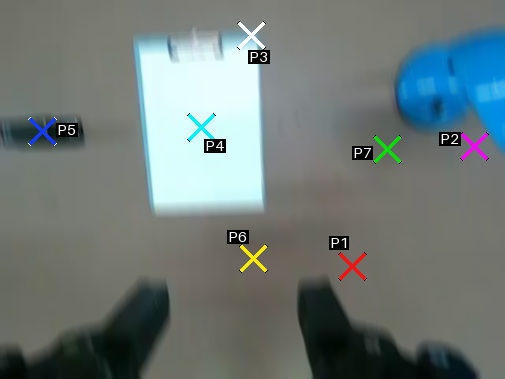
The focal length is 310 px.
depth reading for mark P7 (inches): 22
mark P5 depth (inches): 20
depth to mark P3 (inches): 21
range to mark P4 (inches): 22
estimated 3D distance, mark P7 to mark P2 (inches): 6
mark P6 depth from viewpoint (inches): 24
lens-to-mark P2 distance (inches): 22
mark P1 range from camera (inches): 24
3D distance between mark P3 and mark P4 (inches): 7
